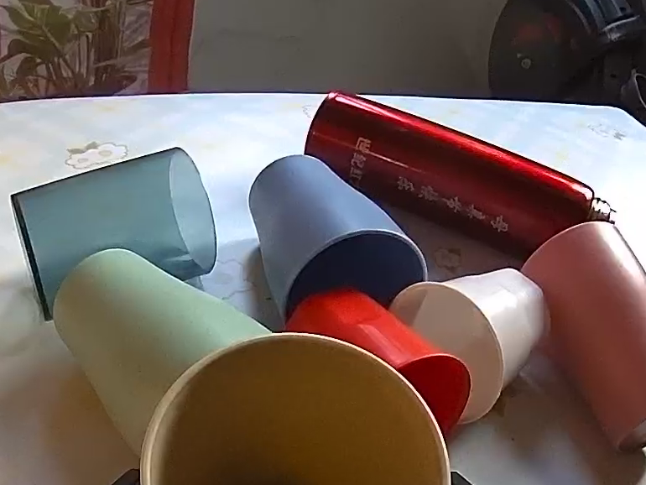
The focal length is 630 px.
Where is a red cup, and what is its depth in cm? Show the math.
Location: (341, 314)
Edge pixels: (306, 299), (465, 404)
Size in the image = √((465 - 306)² + (404 - 299)²) = 191 px
Actual size ≈ 8.3 cm
Distance = focal length × actual size / size in the image = 630 × 8.3 / 191 = 27.4 cm
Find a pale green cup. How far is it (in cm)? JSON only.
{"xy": [132, 325], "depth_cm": 23.4}
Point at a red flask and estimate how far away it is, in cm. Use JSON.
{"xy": [504, 200], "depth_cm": 36.5}
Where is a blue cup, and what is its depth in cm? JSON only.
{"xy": [327, 237], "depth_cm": 27.0}
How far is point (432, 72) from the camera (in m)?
1.568
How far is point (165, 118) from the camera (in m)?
0.479
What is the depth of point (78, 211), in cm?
28.1
